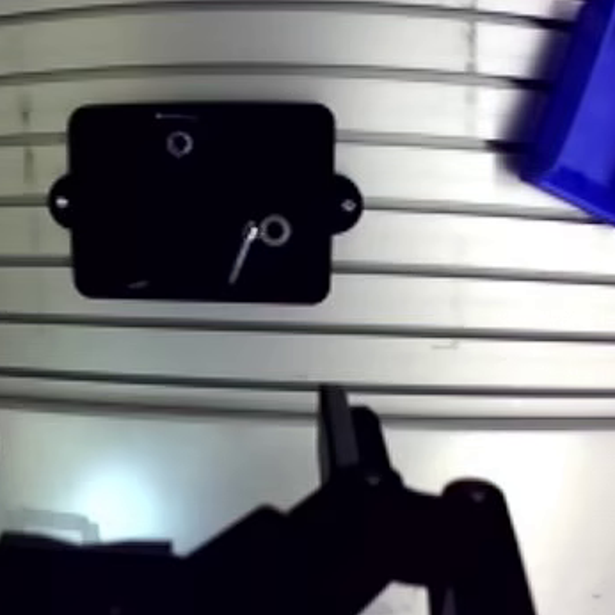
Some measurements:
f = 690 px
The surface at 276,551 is 431 mm above the table.
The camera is 515 mm above the table.
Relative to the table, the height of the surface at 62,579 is 439 mm.
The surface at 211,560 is 434 mm above the table.
